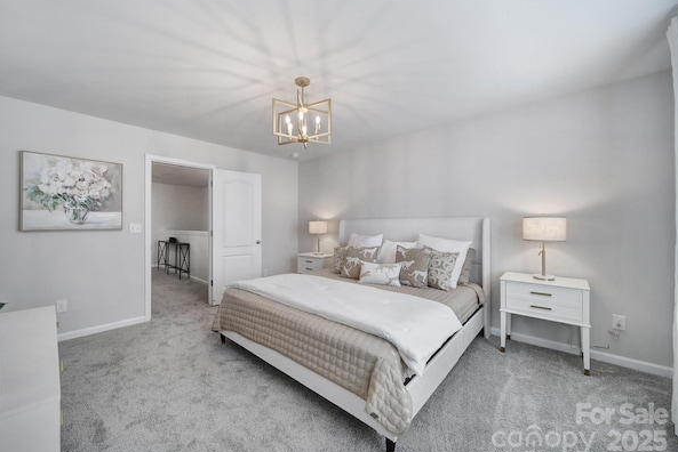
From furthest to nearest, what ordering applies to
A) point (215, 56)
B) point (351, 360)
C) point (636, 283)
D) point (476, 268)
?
point (476, 268)
point (636, 283)
point (215, 56)
point (351, 360)

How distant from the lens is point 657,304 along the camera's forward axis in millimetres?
2302

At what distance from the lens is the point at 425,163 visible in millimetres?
3568

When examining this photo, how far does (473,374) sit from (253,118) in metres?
3.21

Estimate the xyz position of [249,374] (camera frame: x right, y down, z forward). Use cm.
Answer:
(-71, 118, 217)

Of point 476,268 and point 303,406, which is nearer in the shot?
point 303,406

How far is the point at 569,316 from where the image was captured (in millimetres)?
2333

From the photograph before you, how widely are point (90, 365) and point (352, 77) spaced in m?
3.22

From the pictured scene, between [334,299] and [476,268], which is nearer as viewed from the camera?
[334,299]

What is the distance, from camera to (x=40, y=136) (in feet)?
8.64

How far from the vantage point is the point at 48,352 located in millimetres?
1178

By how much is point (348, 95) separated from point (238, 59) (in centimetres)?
100

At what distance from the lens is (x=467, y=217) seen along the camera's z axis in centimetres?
319

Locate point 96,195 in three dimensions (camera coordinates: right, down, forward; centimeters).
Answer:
(-266, -33, 295)

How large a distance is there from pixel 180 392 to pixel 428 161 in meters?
3.40

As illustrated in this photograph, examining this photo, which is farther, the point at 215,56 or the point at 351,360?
the point at 215,56

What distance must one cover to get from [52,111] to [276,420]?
11.7 ft

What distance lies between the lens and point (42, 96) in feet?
8.10

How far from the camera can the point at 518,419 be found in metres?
1.75

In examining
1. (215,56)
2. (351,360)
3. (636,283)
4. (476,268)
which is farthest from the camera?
(476,268)

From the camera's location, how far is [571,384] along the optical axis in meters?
2.14

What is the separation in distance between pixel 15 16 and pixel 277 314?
241 centimetres

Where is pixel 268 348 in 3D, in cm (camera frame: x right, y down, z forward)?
(-56, 95, 214)
